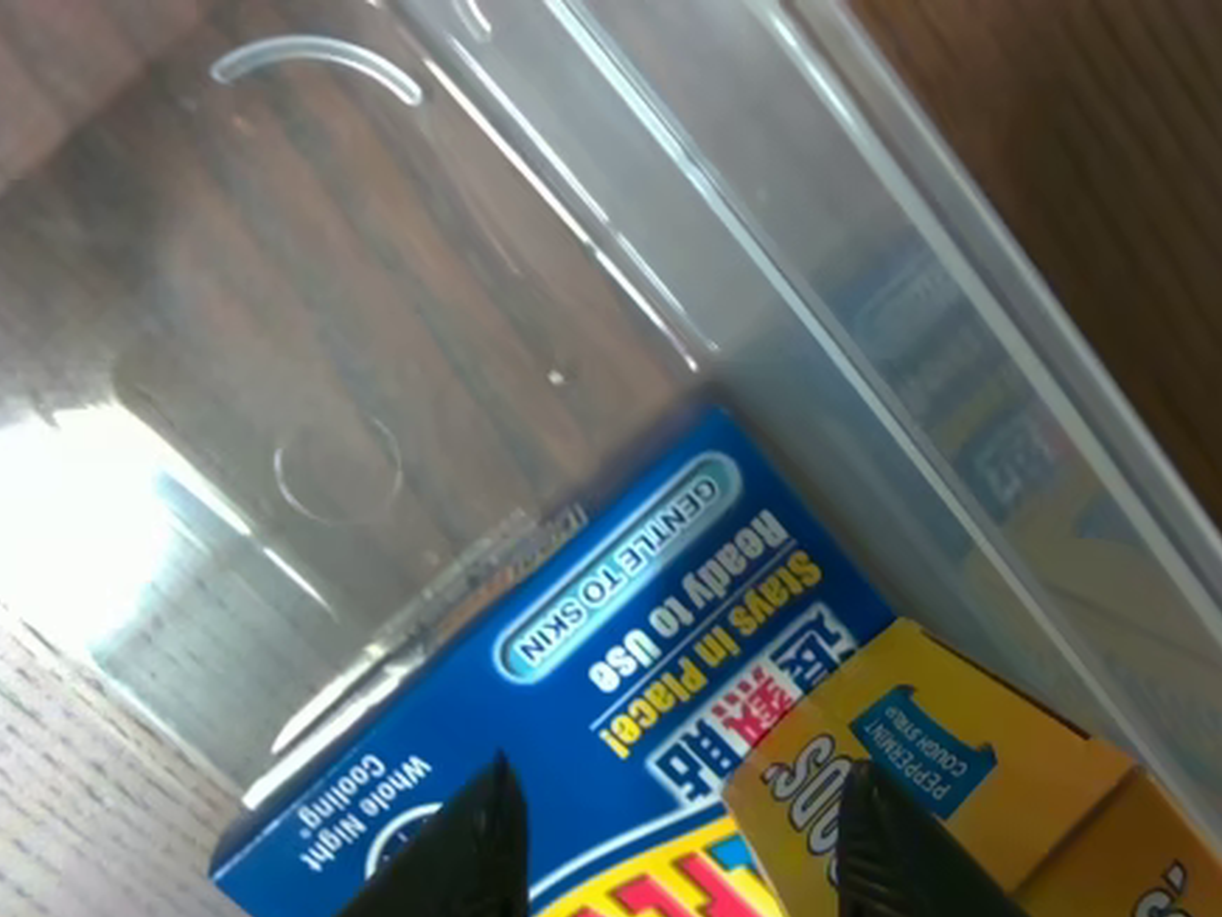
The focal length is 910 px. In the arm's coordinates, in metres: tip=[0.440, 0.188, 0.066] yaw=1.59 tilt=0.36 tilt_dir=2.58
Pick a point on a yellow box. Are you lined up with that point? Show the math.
Yellow box: pixel (1060, 814)
Spot straight below the gripper: (624, 699)
Gap right in the picture ≈ 0.042 m
Gap up in the picture ≈ -0.001 m
Picture right, in the arm's axes = (cos(yaw), sin(yaw)) = (cos(1.59), sin(1.59)) = (-0.019, 1.000)
Picture up, in the arm's axes = (-sin(yaw), cos(yaw)) = (-1.000, -0.019)
Move = gap right × picture right + gap up × picture up = 0.042 × (-0.019, 1.000) + (-0.001) × (-1.000, -0.019) = (0.000, 0.042) m
Target = tip + move = (0.440, 0.188) + (0.000, 0.042) = (0.440, 0.230) m
Distance to move = √(0.000² + 0.042²) = 0.042 m
Lined up (within 0.02 m)? 0.042 ≥ 0.02, so no
